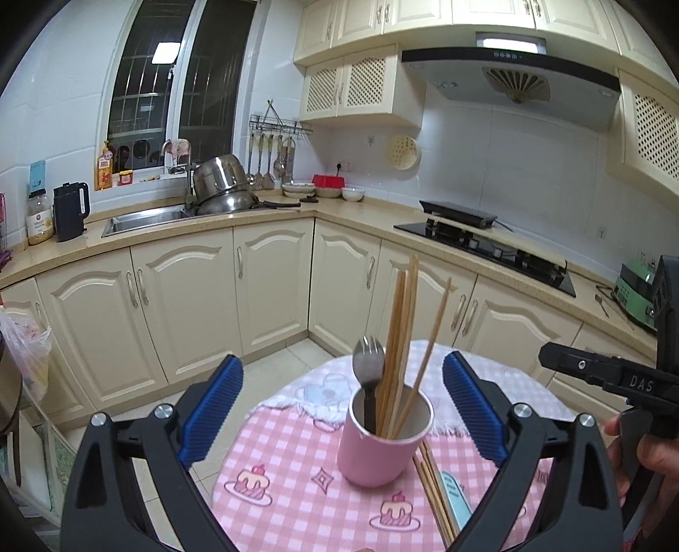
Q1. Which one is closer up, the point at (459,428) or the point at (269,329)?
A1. point at (459,428)

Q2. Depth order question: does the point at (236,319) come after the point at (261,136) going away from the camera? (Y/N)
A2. N.

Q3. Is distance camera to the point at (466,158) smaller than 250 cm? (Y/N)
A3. Y.

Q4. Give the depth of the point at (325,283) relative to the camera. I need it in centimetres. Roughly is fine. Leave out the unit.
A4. 133

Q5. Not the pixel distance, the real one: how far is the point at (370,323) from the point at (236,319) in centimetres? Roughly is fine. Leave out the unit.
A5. 63

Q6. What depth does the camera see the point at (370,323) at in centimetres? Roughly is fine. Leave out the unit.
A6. 118

